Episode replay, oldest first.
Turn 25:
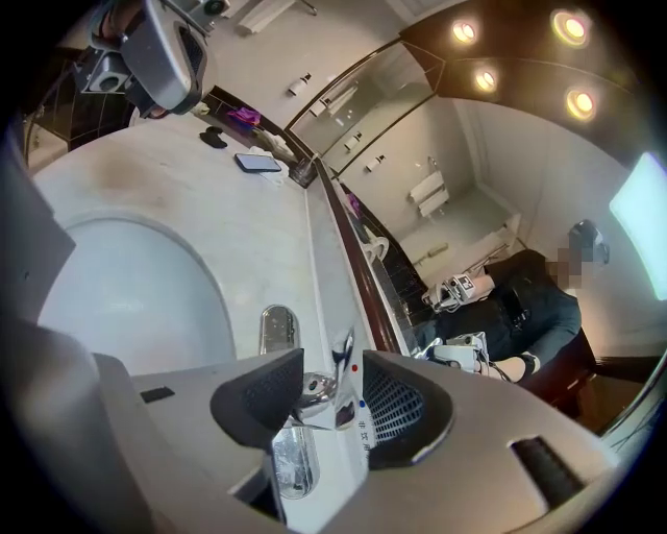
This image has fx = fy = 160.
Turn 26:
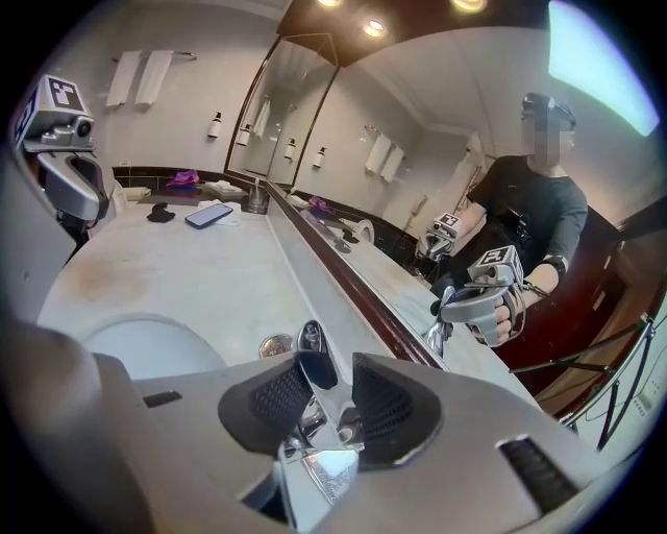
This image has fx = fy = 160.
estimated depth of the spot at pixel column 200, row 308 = 22 cm
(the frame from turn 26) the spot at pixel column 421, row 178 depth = 137 cm
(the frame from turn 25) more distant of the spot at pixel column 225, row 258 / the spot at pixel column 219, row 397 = the spot at pixel column 225, row 258
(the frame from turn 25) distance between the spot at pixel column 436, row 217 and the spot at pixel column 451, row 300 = 155 cm
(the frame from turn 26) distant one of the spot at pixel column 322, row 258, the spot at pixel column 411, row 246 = the spot at pixel column 411, row 246
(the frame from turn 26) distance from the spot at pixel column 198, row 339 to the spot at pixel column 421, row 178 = 194 cm
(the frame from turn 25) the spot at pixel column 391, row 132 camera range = 94 cm
